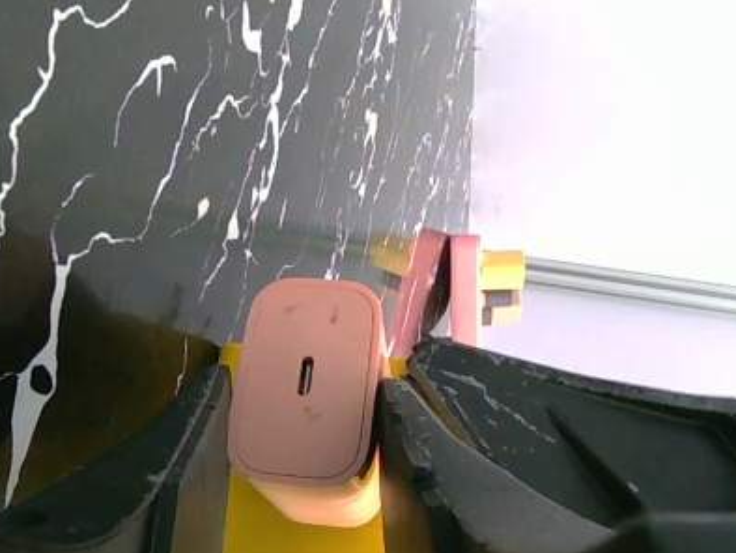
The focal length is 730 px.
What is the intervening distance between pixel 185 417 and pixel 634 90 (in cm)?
67.9

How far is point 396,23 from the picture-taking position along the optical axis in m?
0.36

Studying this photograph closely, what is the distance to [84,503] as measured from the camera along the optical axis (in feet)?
0.25

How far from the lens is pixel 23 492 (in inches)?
4.73

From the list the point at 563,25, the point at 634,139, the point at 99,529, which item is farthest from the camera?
the point at 634,139

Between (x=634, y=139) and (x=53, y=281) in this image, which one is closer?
(x=53, y=281)

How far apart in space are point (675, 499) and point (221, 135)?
0.462 feet

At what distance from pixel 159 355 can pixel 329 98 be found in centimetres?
13.4

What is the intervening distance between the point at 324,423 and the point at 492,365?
68mm

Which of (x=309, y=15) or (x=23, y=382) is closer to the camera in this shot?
(x=23, y=382)

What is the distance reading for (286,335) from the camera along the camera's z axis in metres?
0.14

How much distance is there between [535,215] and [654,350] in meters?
0.22

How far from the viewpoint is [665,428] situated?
0.19 m

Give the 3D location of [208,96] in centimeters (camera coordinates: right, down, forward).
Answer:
(-3.7, -4.2, 16.9)

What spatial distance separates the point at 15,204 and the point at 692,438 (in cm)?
16.3

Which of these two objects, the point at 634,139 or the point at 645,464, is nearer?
the point at 645,464

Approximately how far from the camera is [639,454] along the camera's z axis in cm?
18.1

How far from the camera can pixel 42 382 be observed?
121 millimetres

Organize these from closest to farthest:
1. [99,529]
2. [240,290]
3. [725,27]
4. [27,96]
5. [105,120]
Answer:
[99,529]
[27,96]
[105,120]
[240,290]
[725,27]

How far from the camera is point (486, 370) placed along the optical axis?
7.31 inches

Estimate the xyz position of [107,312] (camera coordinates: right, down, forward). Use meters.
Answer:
(-0.051, 0.007, 0.139)

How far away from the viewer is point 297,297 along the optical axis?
0.466ft

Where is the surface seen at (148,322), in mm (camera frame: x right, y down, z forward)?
(-48, 10, 156)
